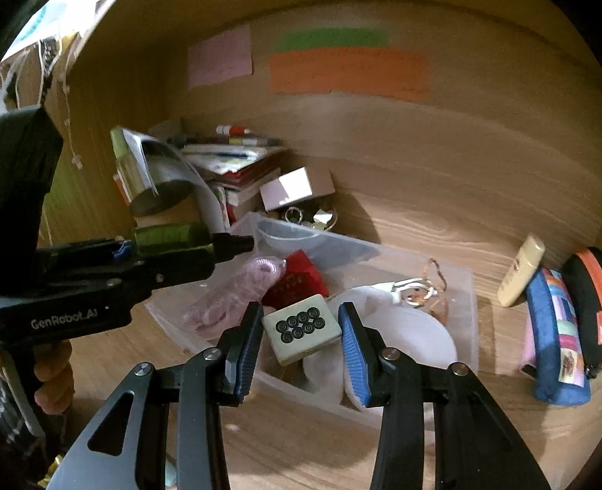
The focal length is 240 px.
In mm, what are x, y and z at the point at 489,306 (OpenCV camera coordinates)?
(247, 78, 229)

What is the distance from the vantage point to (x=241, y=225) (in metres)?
0.26

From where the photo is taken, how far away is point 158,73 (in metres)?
0.32

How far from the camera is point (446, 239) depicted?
28.0 centimetres

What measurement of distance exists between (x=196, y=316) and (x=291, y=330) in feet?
0.31

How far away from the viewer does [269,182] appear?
0.29m

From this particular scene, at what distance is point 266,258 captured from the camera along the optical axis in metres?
0.24

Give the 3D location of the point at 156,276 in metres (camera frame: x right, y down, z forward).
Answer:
(-0.076, 0.016, 0.108)

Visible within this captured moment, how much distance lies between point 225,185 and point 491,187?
0.33 m

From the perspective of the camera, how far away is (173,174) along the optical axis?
292mm

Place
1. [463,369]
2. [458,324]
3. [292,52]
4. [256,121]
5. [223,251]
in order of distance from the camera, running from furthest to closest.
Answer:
[256,121]
[292,52]
[458,324]
[223,251]
[463,369]

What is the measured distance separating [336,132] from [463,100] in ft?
0.55

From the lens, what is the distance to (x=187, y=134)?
39.0 cm

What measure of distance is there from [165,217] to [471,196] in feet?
1.21

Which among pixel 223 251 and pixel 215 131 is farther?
pixel 215 131

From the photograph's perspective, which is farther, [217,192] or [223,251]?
[217,192]

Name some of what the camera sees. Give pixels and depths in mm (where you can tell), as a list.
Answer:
- container (466, 302): 170 mm
- pink pouch (233, 291)
- blue pencil case (560, 341)
- cream tube (520, 270)
- bottle (172, 236): 119 mm
- black-orange pouch (588, 302)

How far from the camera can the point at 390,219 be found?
0.31m
